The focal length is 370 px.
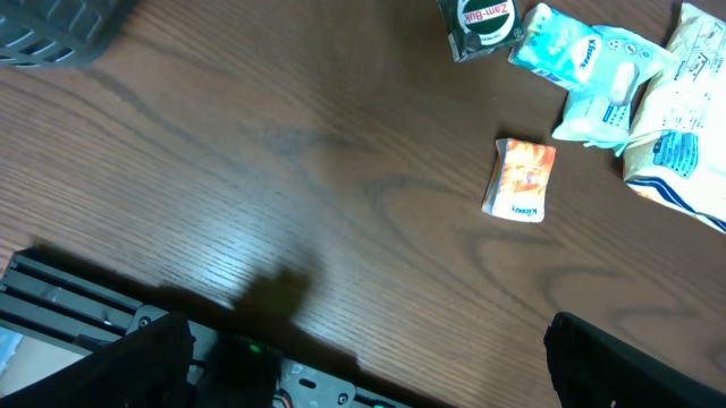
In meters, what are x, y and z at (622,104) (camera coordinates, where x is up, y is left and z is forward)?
(0.094, -0.241, 0.342)

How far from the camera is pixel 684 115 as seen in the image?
1.162ft

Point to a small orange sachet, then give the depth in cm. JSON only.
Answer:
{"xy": [522, 179], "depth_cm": 33.4}

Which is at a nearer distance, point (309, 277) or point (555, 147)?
point (309, 277)

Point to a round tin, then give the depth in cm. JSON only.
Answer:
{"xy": [482, 23], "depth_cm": 32.9}

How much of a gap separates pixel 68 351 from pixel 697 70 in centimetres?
62.1

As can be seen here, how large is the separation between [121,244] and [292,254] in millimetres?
147

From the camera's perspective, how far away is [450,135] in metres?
0.356

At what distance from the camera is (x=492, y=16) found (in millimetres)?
329

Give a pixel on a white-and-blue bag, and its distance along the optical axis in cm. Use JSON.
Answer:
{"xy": [686, 108], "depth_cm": 35.2}

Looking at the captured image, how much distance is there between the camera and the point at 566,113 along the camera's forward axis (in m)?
0.357

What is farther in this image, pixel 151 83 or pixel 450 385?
pixel 450 385

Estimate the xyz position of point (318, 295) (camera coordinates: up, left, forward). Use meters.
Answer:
(-0.085, 0.045, 0.348)

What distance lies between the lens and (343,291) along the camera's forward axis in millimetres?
351

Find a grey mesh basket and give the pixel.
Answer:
(51, 27)

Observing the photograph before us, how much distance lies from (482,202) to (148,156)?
0.311 meters

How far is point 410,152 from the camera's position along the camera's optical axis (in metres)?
0.351

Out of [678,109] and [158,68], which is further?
[678,109]

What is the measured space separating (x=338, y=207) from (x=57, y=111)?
0.819ft

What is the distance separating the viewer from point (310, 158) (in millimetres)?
338

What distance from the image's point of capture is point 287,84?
33.0 cm
